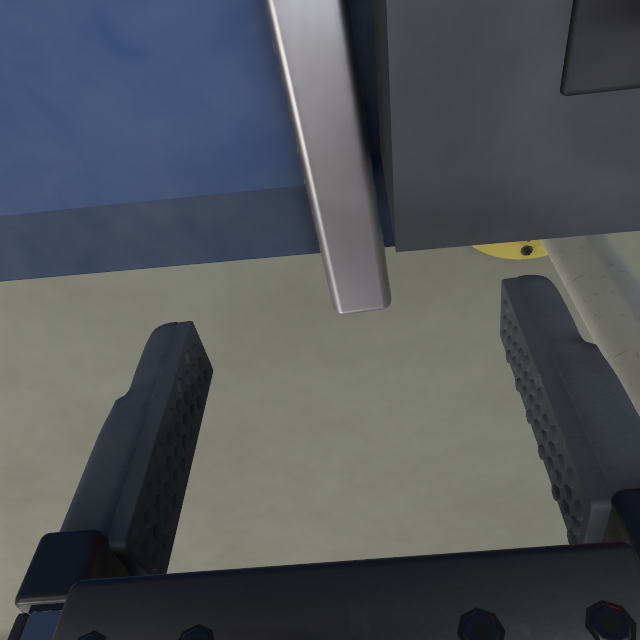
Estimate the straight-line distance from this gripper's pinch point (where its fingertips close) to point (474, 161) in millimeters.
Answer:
70

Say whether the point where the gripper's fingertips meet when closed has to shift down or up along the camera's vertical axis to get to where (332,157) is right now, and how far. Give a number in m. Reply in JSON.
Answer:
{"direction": "up", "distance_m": 0.068}

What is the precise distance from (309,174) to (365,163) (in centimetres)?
2.4

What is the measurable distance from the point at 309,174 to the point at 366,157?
0.025 m

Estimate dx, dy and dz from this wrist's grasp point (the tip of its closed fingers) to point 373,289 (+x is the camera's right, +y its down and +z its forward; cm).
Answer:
(2.0, -1.6, 14.3)

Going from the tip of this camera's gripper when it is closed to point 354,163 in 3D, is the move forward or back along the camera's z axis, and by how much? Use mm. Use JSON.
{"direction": "forward", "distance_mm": 102}

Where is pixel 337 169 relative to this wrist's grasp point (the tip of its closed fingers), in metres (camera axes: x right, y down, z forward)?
(0.001, -0.064, 0.103)

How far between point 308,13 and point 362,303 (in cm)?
13.1

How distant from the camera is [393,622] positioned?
61mm

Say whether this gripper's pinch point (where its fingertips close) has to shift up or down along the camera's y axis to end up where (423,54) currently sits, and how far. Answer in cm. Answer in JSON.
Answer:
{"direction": "up", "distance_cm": 7.0}

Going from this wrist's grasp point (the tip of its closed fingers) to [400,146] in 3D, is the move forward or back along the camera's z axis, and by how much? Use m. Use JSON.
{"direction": "forward", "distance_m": 0.030}

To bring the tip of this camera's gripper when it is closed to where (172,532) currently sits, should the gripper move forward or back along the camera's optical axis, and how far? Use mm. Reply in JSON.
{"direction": "back", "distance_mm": 26}

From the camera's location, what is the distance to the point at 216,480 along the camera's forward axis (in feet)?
6.123

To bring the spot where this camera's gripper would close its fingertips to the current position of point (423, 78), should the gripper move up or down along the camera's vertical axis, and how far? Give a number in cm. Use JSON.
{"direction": "up", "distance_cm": 6.6}

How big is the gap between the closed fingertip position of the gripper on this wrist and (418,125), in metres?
0.065

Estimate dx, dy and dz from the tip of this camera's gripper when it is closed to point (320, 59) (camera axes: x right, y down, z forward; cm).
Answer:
(-0.6, -9.7, 7.6)

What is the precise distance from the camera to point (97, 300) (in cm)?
138.7

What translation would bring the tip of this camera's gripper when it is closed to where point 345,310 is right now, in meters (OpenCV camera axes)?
(0.007, -0.006, 0.151)

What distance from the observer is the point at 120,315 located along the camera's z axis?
1.417 metres

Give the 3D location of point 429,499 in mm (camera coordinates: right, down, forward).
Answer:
(373, 612, 1913)
